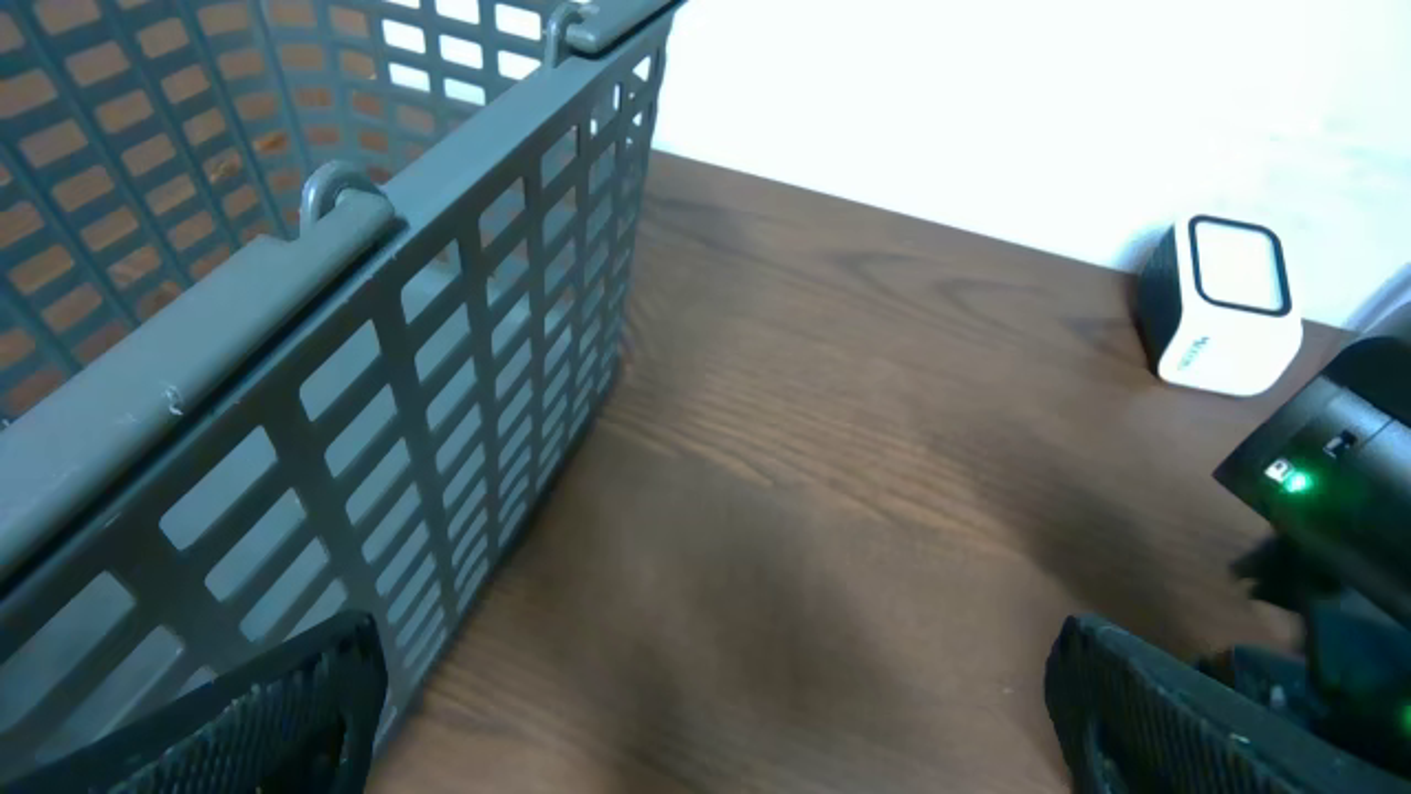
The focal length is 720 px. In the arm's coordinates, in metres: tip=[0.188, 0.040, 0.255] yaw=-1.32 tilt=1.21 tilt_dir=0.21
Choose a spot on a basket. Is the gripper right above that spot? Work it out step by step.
Basket: pixel (281, 464)
Spot straight below the gripper: below the image
Error right in the image ≈ -0.087 m
Error up in the image ≈ 0.052 m
Image right, in the arm's axes = (cos(yaw), sin(yaw)) = (cos(-1.32), sin(-1.32)) = (0.248, -0.969)
Image up, in the arm's axes = (-sin(yaw), cos(yaw)) = (0.969, 0.248)
Move = error right × image right + error up × image up = -0.087 × (0.248, -0.969) + 0.052 × (0.969, 0.248) = (0.029, 0.097) m
Target = tip + move = (0.188, 0.040) + (0.029, 0.097) = (0.217, 0.137) m
Distance to move = √(0.029² + 0.097²) = 0.101 m
Lined up (within 0.02 m)? 0.101 ≥ 0.02, so no
